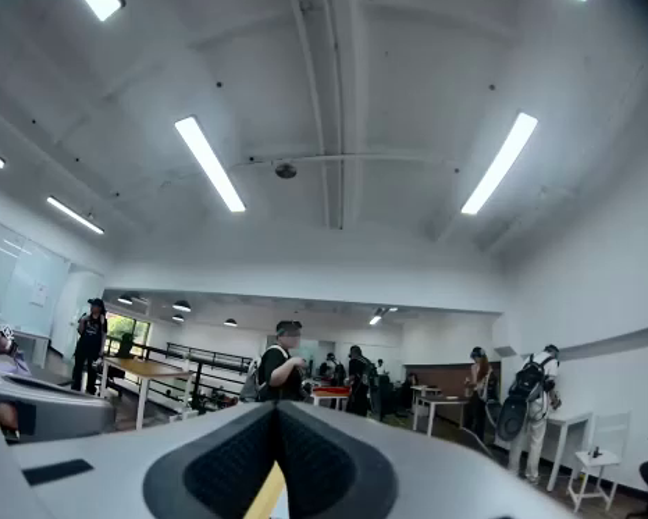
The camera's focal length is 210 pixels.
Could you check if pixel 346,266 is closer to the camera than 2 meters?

No.

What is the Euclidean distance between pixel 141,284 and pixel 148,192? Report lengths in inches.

I'd say 76.3 inches.

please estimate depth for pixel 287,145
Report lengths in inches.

It's roughly 99.0 inches from the lens.

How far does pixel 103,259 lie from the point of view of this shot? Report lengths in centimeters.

About 353.2 centimeters.

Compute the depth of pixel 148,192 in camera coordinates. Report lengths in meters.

It's 3.106 meters away.

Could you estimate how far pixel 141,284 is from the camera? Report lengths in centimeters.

Depth: 339.4 centimeters.

